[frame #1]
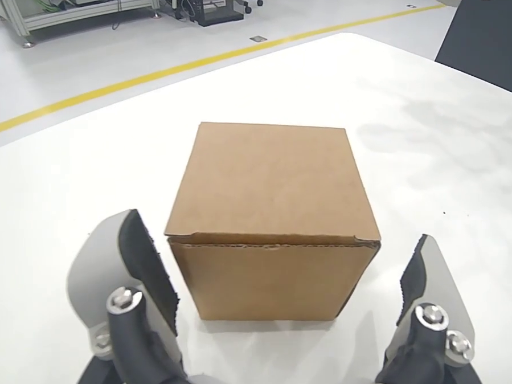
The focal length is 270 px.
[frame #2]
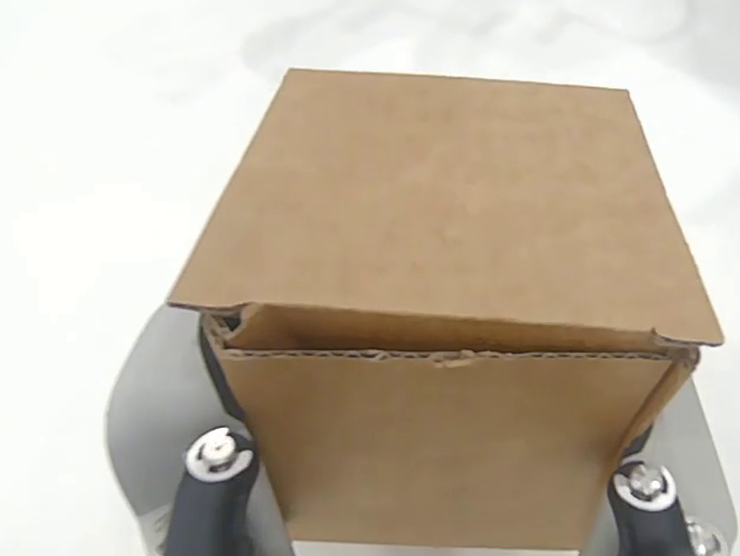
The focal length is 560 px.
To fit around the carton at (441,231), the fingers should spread 3 in.
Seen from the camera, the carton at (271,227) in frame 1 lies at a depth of 4 in.
